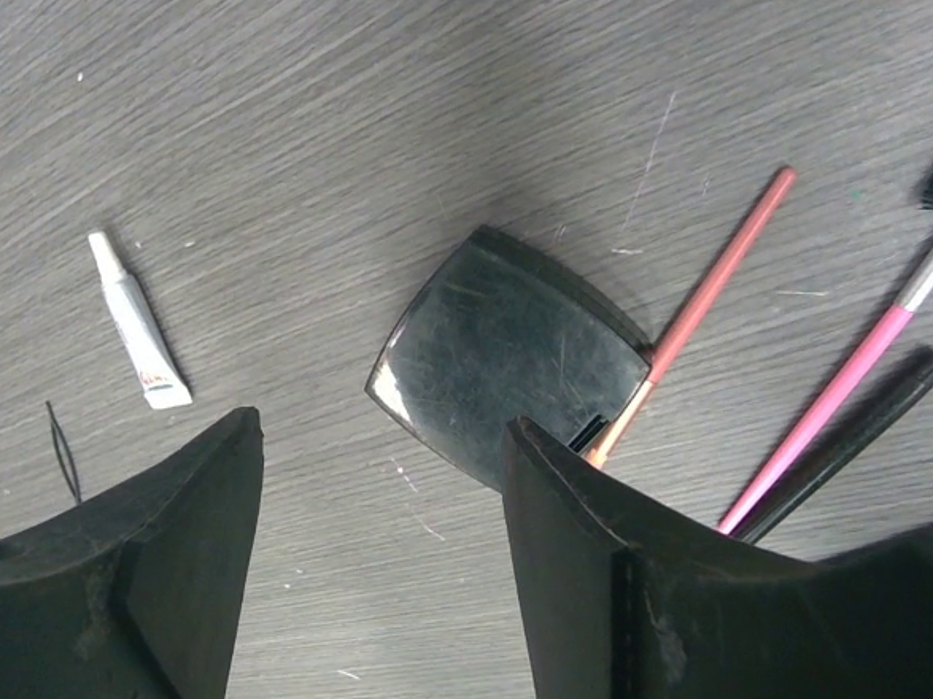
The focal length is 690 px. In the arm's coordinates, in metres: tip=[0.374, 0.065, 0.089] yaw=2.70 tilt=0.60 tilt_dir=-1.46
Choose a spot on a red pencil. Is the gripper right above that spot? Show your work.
Red pencil: pixel (696, 305)
Spot straight below the gripper: (446, 340)
Offset right in the picture ≈ 0.066 m
Offset up in the picture ≈ 0.012 m
Picture right, in the arm's axes = (cos(yaw), sin(yaw)) = (cos(2.70), sin(2.70)) = (-0.904, 0.427)
Picture up, in the arm's axes = (-sin(yaw), cos(yaw)) = (-0.427, -0.904)
Move = offset right · picture right + offset up · picture up = 0.066 · (-0.904, 0.427) + 0.012 · (-0.427, -0.904) = (-0.065, 0.017) m
Goal = tip + move = (0.374, 0.065) + (-0.065, 0.017) = (0.309, 0.082) m
Length of the move = √((-0.065)² + 0.017²) = 0.067 m
Lined up (within 0.02 m)? 0.067 ≥ 0.02, so no
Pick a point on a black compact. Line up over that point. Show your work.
Black compact: pixel (515, 345)
Spot straight below the gripper: (446, 340)
Offset right in the picture ≈ 0.020 m
Offset up in the picture ≈ 0.000 m
Picture right, in the arm's axes = (cos(yaw), sin(yaw)) = (cos(2.70), sin(2.70)) = (-0.904, 0.427)
Picture up, in the arm's axes = (-sin(yaw), cos(yaw)) = (-0.427, -0.904)
Move = offset right · picture right + offset up · picture up = 0.020 · (-0.904, 0.427) + 0.000 · (-0.427, -0.904) = (-0.018, 0.009) m
Goal = tip + move = (0.374, 0.065) + (-0.018, 0.009) = (0.356, 0.074) m
Length of the move = √((-0.018)² + 0.009²) = 0.02012 m
Lined up before moving (within 0.02 m)? 0.02012 ≥ 0.02, so no
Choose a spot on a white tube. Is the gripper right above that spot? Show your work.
White tube: pixel (145, 345)
Spot straight below the gripper: (446, 340)
Offset right in the picture ≈ -0.117 m
Offset up in the picture ≈ -0.021 m
Picture right, in the arm's axes = (cos(yaw), sin(yaw)) = (cos(2.70), sin(2.70)) = (-0.904, 0.427)
Picture up, in the arm's axes = (-sin(yaw), cos(yaw)) = (-0.427, -0.904)
Move = offset right · picture right + offset up · picture up = -0.117 · (-0.904, 0.427) + (-0.021) · (-0.427, -0.904) = (0.115, -0.031) m
Goal = tip + move = (0.374, 0.065) + (0.115, -0.031) = (0.489, 0.034) m
Length of the move = √(0.115² + (-0.031)²) = 0.119 m
Lined up (within 0.02 m)? 0.119 ≥ 0.02, so no
